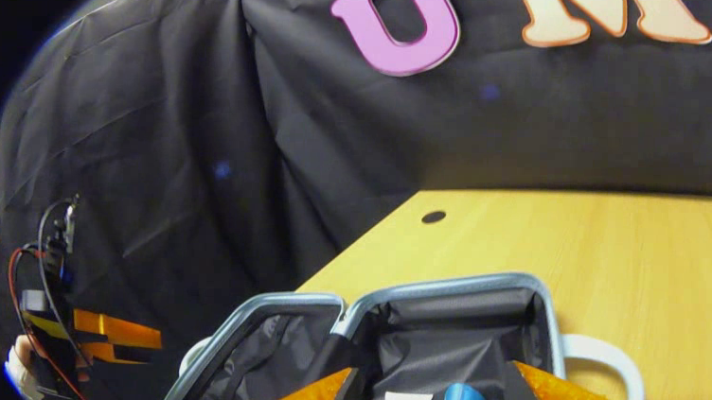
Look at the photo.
The camera's distance to the suitcase near (454, 283) comes out to 0.312 meters.
Measured from the camera, the yellow table near (672, 274) is 0.224 meters away.
From where the picture was taken, the spot at (345, 147) is about 0.909 meters away.
